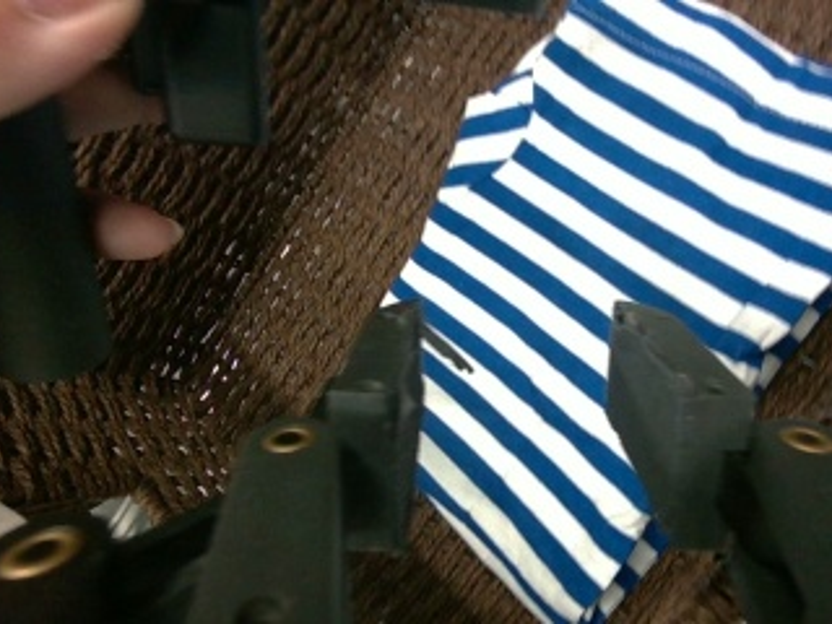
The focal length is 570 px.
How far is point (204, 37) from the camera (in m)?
0.103
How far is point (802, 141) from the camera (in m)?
0.182
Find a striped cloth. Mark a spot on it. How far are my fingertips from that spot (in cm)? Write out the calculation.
Where the fingertips would meet: at (514, 344), depth ≈ 11.2 cm
Striped cloth: at (682, 167), depth ≈ 19.3 cm
Ahead = object depth - fingertip depth = 19.3 - 11.2 = 8.1 cm
Right of the fingertips ≈ 6.4 cm
Down from the fingertips ≈ -5.6 cm
Total distance = √(ahead² + right² + down²) = √(8.1² + 6.4² + (-5.6)²) = 11.7 cm
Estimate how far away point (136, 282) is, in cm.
25.8
